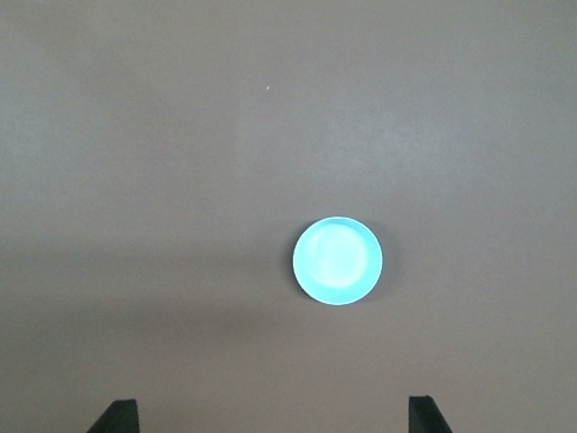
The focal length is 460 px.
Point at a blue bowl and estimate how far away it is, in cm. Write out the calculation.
Location: (338, 259)
Opposite edges: (292, 260), (382, 260)
Span in the image = 382 - 292 = 90 px
Physical span ≈ 12.4 cm
Distance = focal length × physical span / span in the image = 460 × 12.4 / 90 = 63.4 cm
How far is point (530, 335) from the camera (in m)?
0.676
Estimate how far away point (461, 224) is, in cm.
65.6
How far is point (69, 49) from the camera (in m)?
0.629
